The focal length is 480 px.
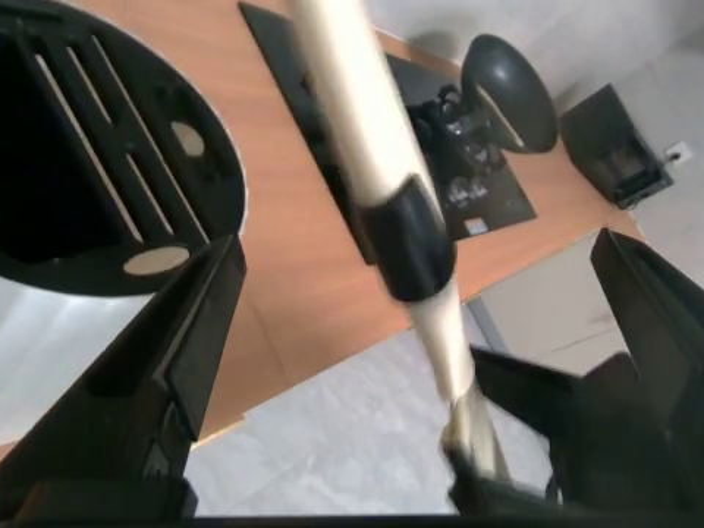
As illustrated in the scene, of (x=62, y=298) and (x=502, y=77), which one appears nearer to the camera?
(x=62, y=298)

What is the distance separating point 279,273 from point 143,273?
332mm

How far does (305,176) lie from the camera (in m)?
0.63

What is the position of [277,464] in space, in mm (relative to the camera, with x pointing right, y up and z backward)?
(-203, -548, -1314)

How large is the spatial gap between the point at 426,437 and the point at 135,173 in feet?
5.77

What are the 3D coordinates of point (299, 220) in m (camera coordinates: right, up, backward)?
(-0.063, 0.053, -0.581)

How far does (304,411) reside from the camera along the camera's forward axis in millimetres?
1441

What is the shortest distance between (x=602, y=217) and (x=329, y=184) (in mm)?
1196

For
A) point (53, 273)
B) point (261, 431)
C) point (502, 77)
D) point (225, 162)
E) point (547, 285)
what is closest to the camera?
point (53, 273)

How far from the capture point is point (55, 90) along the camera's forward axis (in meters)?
0.20

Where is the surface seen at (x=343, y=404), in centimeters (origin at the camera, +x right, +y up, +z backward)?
(-2.7, -45.6, -155.6)

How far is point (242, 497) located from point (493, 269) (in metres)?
0.87

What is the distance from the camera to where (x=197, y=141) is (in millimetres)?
239

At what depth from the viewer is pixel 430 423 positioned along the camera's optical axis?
5.979 feet

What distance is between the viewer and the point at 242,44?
66.5 centimetres

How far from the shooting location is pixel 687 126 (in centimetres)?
167.3

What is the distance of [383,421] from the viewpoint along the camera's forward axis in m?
1.66

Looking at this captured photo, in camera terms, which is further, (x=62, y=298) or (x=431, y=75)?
(x=431, y=75)

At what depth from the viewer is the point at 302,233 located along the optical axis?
57.5 cm

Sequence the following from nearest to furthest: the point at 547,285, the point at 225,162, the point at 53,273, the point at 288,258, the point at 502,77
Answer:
the point at 53,273
the point at 225,162
the point at 288,258
the point at 502,77
the point at 547,285

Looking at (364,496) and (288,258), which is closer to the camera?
(288,258)

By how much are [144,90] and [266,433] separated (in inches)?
48.56

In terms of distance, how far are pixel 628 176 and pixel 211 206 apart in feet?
5.69
